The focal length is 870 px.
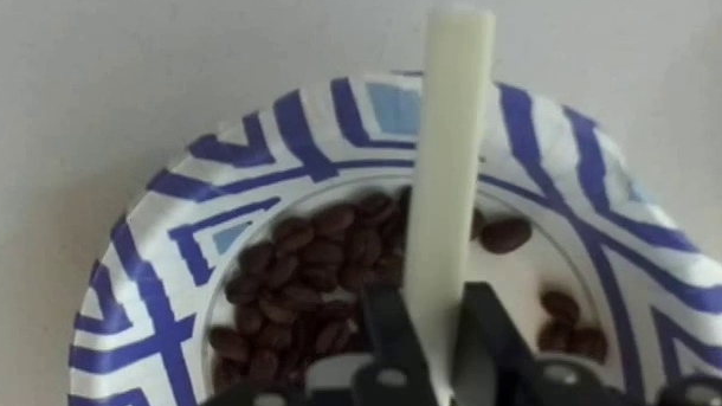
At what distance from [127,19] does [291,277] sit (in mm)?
73

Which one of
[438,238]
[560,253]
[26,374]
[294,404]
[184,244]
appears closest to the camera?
[294,404]

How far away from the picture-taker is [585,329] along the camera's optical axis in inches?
8.15

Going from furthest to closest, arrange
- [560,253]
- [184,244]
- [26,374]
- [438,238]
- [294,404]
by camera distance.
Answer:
[26,374], [560,253], [184,244], [438,238], [294,404]

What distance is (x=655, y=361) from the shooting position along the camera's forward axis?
0.194 meters

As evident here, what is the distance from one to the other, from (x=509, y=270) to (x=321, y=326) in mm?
46

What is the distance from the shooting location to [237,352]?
208 millimetres

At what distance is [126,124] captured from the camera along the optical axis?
210mm

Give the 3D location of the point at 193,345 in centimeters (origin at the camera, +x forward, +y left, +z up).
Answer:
(20.4, 4.0, -3.4)

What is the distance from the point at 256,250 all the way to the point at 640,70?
0.311 feet

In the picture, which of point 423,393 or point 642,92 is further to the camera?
point 642,92

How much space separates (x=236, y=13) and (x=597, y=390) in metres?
0.121

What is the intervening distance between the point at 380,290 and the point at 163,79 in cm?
8.1

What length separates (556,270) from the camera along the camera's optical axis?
0.208m

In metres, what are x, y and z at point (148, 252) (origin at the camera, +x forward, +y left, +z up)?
(0.177, 0.044, -0.010)

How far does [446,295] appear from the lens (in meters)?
0.158

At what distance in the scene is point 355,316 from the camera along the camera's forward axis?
0.680 feet

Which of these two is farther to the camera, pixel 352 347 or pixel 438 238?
pixel 352 347

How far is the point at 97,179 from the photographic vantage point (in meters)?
0.214

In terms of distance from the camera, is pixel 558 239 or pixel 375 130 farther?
pixel 558 239

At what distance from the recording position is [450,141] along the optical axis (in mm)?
151

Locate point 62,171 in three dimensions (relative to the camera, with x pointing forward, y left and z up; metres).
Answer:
(0.214, 0.076, 0.008)
